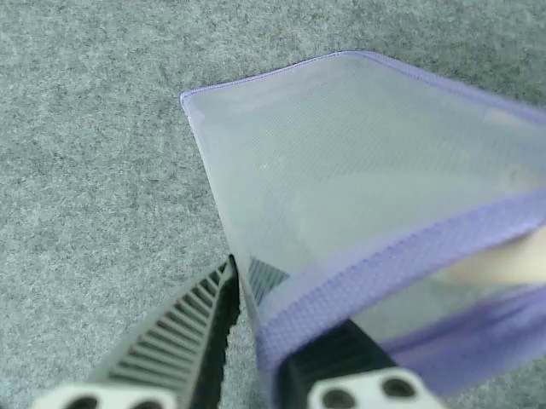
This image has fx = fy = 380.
### Estimate the camera's range to the spot at (50, 106).
a: 10.2 in b: 5.3 in
a

### Which has the larger depth value, the spot at (9, 31) or the spot at (280, 356)?
a: the spot at (280, 356) b: the spot at (9, 31)
b

### In terms of distance from the camera, does the spot at (168, 350) exceed the spot at (155, 129)?
a: Yes b: No
b

### Based on this photo, what's the distance between the spot at (9, 31) and the spot at (280, 356)?
a: 5.4 in b: 2.6 in c: 24.1 in d: 11.4 in
d

### how far away is the spot at (54, 133) from the camera in this shot
a: 10.2 in b: 6.4 in
a

